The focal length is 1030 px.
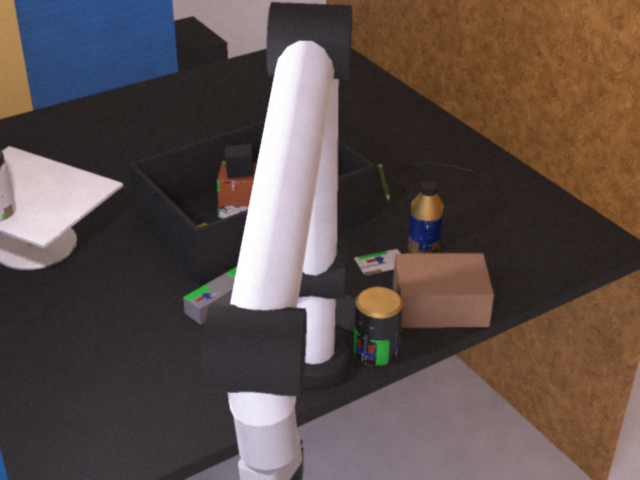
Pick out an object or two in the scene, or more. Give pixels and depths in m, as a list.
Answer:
- block [239, 161]: 1.922 m
- card [377, 262]: 1.868 m

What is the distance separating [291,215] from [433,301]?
0.69m

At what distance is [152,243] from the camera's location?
75.15 inches

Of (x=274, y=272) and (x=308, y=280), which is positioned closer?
(x=274, y=272)

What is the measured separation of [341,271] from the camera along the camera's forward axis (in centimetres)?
148.7

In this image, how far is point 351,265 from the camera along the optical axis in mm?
1862

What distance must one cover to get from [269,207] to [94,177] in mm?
906

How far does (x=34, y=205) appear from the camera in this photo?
179.6 cm

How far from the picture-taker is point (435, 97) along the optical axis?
2.35 metres

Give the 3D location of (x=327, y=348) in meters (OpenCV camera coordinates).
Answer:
(0.012, 0.168, 1.592)

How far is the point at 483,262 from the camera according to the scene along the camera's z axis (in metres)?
1.75

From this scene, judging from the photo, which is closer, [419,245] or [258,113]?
[419,245]

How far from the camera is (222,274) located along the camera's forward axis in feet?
5.98

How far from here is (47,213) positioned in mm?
1777

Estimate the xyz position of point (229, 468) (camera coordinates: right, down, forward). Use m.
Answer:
(-0.204, 0.516, 2.316)

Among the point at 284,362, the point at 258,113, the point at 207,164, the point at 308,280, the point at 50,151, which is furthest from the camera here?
the point at 258,113

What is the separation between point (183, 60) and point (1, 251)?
69.30 inches

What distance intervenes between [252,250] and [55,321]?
808mm
